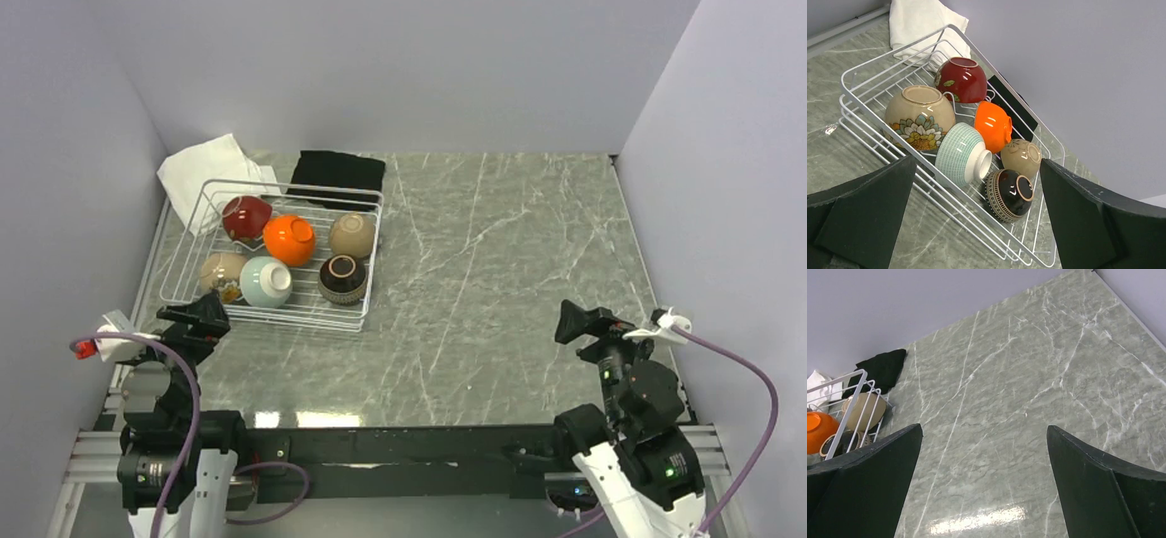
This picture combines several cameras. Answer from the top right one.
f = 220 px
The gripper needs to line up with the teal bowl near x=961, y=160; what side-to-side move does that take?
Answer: Just about 3.1 centimetres to the left.
